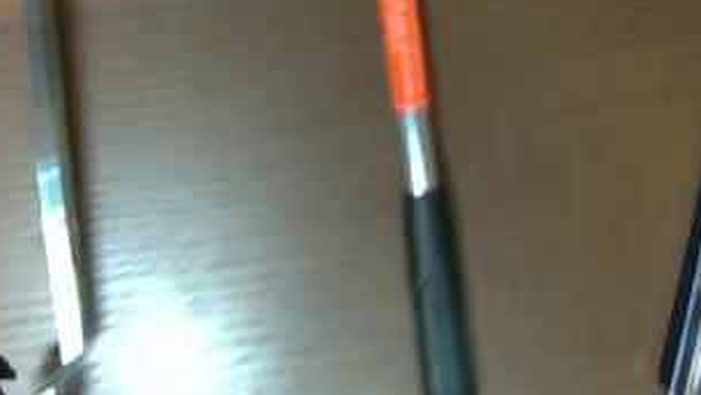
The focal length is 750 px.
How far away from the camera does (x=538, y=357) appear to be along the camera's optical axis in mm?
239

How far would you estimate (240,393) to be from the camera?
0.783 ft

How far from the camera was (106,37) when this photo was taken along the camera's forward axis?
20.4cm

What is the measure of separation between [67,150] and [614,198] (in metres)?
0.16

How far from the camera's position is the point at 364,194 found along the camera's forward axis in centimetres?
22.1

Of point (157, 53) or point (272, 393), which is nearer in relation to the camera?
point (157, 53)

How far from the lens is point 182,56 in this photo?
0.21 m

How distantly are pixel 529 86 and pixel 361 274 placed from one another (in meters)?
0.07

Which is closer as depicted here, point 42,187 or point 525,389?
point 42,187

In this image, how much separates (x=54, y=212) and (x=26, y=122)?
0.03 metres

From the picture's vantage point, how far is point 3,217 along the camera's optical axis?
8.59 inches

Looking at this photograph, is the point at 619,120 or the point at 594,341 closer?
the point at 619,120

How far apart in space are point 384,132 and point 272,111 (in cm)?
3.3

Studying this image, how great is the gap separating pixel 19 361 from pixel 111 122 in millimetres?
82

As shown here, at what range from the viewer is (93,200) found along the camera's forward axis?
21.8 cm

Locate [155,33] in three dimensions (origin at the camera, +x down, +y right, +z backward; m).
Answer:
(-0.045, -0.054, -0.204)

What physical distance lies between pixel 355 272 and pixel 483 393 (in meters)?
0.06

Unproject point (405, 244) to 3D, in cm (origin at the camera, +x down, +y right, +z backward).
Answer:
(1.4, 1.7, -22.6)

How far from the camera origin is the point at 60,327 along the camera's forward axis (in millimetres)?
228

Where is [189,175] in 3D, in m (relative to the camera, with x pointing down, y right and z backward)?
(-0.006, -0.046, -0.217)

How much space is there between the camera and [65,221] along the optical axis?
216mm
